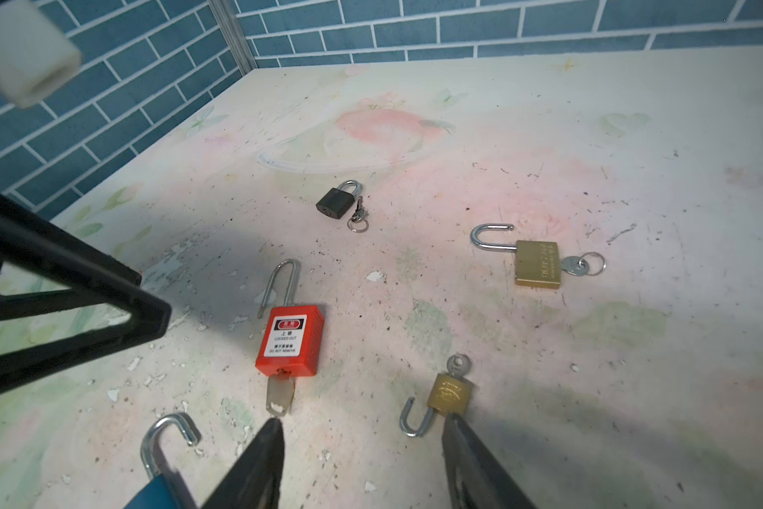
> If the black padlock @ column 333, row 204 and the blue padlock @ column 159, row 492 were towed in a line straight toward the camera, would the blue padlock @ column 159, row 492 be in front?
yes
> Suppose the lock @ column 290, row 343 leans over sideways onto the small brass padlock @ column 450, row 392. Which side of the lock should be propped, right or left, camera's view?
right
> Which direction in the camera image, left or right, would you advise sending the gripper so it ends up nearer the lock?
left
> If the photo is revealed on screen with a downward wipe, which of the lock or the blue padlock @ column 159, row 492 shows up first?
the lock
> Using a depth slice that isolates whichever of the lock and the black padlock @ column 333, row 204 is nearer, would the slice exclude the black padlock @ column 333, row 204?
yes
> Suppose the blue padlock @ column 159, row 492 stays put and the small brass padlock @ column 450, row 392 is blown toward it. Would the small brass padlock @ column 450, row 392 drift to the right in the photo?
no
